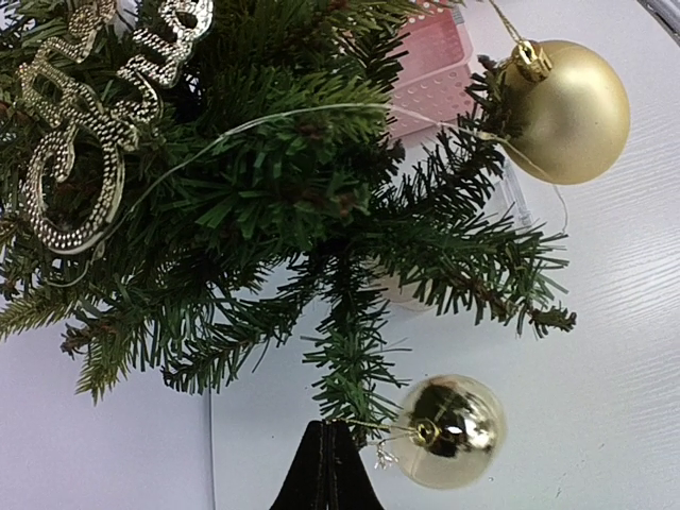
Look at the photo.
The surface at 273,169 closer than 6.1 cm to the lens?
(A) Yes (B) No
B
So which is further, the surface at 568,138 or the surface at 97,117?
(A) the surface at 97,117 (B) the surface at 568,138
B
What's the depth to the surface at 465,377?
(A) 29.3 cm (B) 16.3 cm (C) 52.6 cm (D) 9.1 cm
A
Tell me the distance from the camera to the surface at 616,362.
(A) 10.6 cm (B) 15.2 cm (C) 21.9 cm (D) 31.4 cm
C
